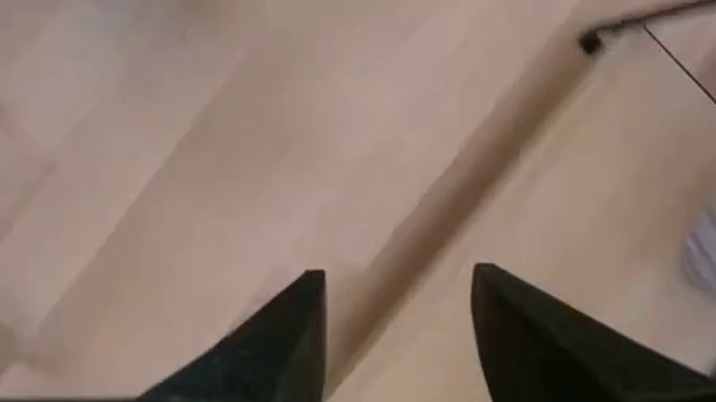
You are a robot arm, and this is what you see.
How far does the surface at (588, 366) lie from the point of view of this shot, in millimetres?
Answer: Close to 64 millimetres.
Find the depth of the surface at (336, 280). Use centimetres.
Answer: Looks like 33.0 centimetres.
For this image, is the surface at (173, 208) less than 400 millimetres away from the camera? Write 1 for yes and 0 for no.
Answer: 1
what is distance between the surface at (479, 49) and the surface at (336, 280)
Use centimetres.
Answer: About 16.9 centimetres apart.
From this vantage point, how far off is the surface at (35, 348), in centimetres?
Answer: 30.1 centimetres.
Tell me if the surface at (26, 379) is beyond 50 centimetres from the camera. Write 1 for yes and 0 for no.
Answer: 0
